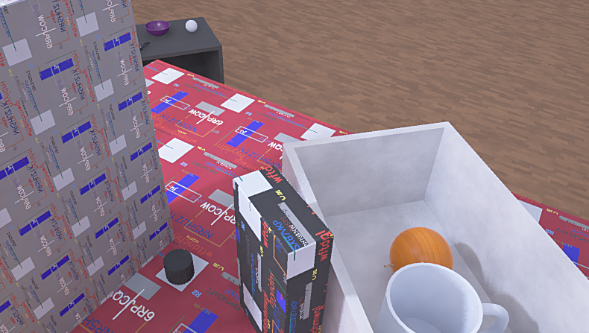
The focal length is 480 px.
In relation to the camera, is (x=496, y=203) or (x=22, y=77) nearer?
(x=22, y=77)

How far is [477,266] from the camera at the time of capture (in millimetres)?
523

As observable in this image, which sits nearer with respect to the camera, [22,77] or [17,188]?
[22,77]

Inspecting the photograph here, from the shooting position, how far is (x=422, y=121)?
8.045 feet

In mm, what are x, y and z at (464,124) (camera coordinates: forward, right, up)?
(2441, 875, 215)

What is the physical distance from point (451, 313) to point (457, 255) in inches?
4.72

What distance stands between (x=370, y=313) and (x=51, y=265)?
1.002 ft

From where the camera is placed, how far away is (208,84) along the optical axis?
831 mm

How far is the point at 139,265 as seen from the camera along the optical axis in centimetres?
52.1

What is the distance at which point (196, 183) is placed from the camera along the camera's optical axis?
63.5cm

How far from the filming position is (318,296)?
15.08 inches

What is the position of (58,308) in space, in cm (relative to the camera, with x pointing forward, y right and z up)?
(43.9, -21.6, -13.0)

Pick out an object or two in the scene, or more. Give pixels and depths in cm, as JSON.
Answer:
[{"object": "mug", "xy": [435, 309], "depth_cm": 46.3}, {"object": "box", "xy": [280, 258], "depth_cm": 34.1}, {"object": "cap", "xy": [179, 267], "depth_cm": 50.1}]

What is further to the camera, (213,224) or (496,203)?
(213,224)

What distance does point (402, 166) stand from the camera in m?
0.571

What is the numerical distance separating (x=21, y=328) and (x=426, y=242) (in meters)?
0.378

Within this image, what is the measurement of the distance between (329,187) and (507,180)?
1.801 meters

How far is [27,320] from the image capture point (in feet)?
1.354
